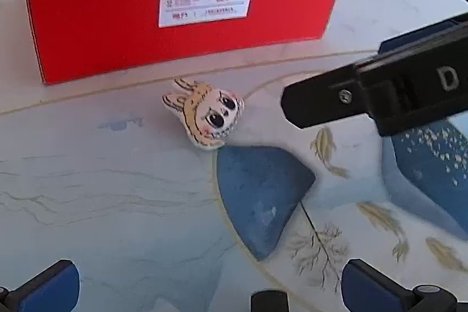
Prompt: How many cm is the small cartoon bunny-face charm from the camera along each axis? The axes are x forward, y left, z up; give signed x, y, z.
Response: [27.6, 0.3, 3.2]

